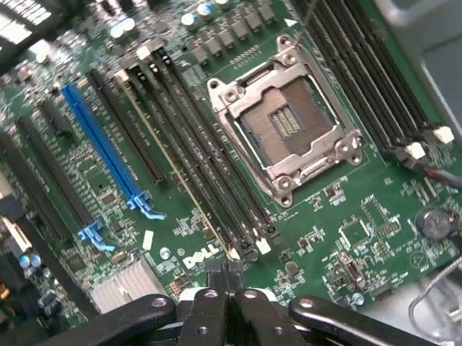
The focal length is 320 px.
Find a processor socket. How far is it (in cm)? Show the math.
Position in the image: (285, 120)
Opposite edges: (253, 69), (318, 173)
Span in the image = sqrt((318 - 253)**2 + (173 - 69)**2) = 123 px
Real span ~ 8.3 cm
Distance from the camera = focal length * real span / span in the image = 320 * 8.3 / 123 = 21.6 cm
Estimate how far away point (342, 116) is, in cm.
21.6
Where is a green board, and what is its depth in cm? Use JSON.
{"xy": [357, 210], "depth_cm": 22.1}
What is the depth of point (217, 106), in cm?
21.9
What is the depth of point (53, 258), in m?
0.225
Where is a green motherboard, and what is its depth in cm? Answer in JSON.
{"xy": [347, 240], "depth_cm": 22.3}
